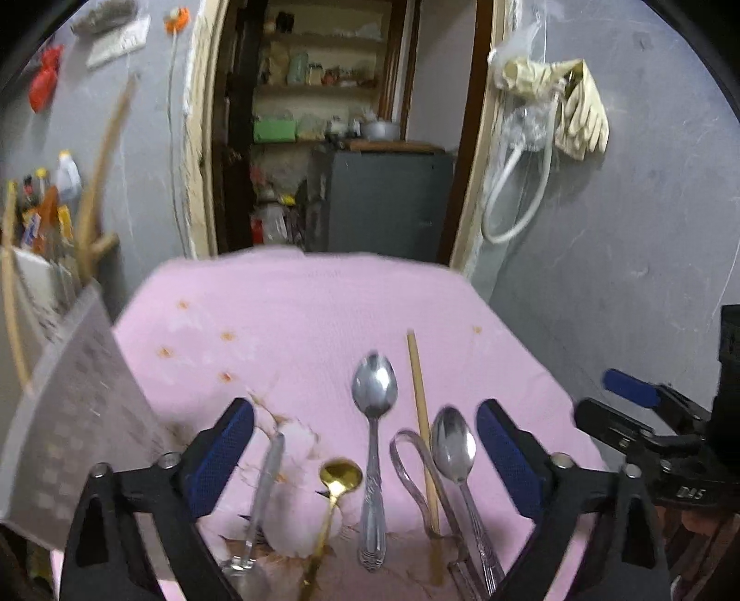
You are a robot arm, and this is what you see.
(1) which is nearer, pixel (377, 389) or pixel (278, 323)
Solution: pixel (377, 389)
(2) Roughly how far is pixel (282, 415) from pixel (377, 389) in the actual scene (m)?
Solution: 0.076 m
(3) What's the distance to pixel (511, 202) from the camera position (m)?
Solution: 0.660 m
(4) How far from pixel (601, 336) is pixel (511, 202) (m)?
Solution: 0.426 m
